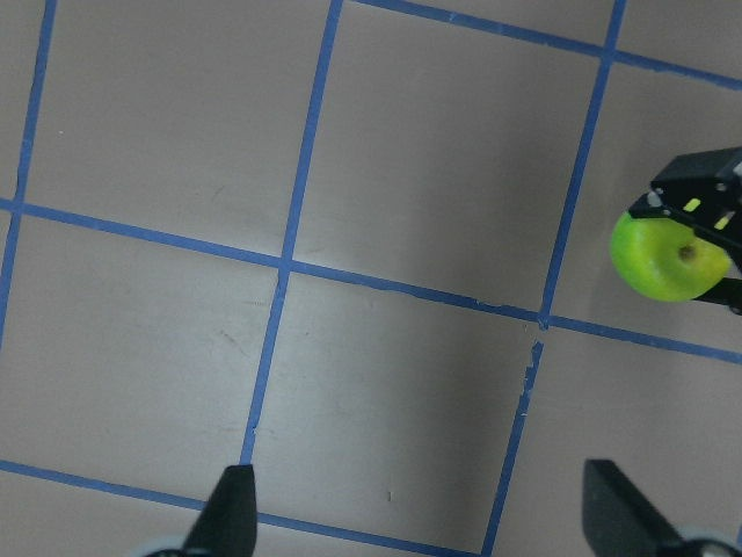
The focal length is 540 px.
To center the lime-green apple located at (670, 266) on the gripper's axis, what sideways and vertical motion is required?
203 mm to the right, then 41 mm up
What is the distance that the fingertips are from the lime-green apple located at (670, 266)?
318 mm
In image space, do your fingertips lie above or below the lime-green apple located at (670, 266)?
below
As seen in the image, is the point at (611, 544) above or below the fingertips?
below
